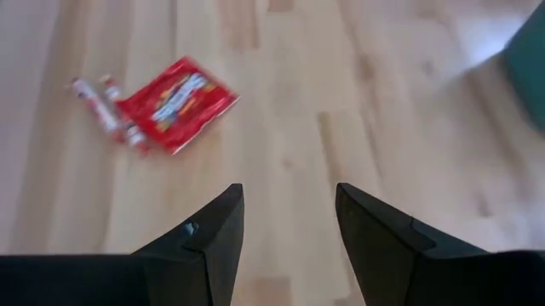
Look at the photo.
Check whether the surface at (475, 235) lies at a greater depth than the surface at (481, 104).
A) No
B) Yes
A
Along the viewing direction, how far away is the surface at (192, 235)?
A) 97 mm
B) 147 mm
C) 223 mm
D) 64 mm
D
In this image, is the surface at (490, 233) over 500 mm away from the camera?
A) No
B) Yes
A
